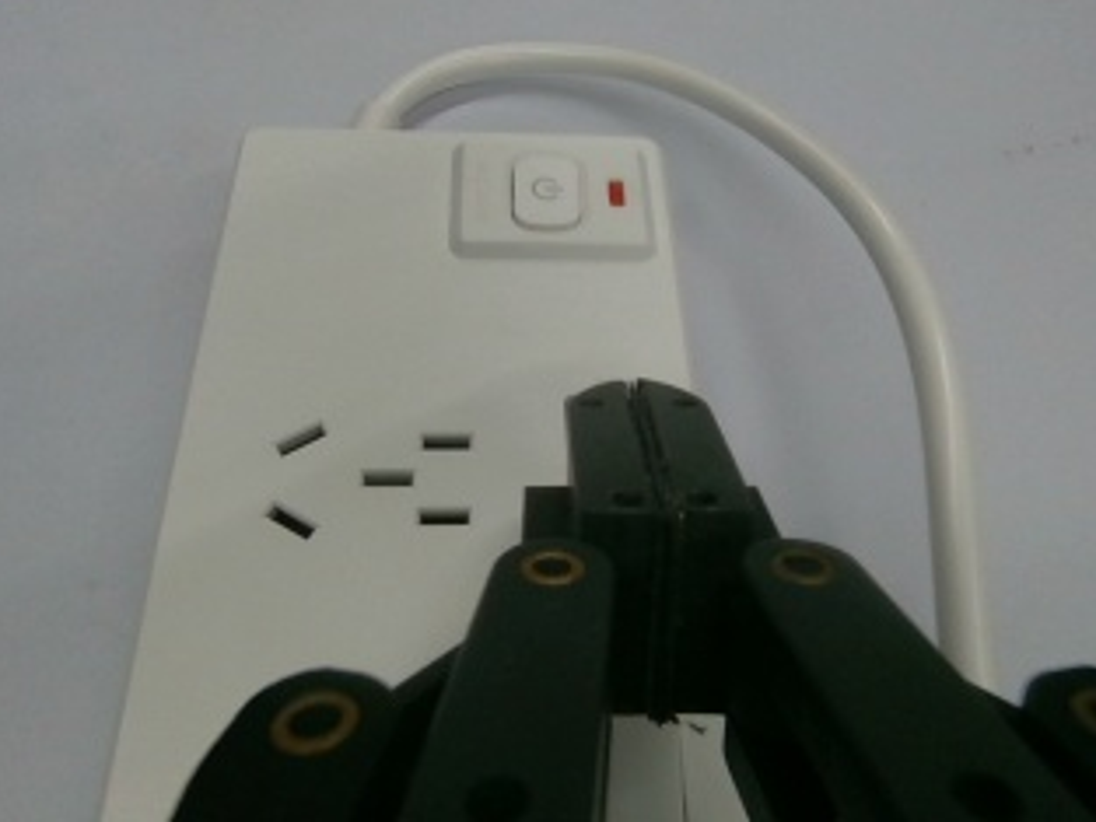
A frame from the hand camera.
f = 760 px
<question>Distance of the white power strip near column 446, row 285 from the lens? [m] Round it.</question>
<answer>I'd estimate 0.14 meters.</answer>
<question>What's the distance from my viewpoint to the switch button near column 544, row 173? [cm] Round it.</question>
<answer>Maybe 15 centimeters.</answer>
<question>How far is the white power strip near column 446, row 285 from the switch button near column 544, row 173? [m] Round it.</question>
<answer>My estimate is 0.03 meters.</answer>
